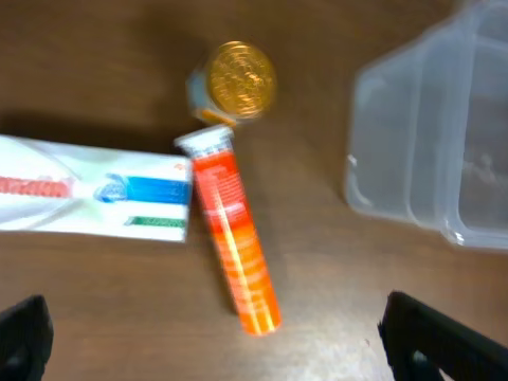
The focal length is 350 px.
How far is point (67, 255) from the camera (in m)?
0.215
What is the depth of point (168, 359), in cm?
23.3
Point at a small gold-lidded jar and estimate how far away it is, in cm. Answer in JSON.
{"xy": [232, 84], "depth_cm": 19.2}
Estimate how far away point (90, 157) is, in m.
0.192
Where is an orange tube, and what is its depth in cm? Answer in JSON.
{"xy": [205, 144], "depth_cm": 20.8}
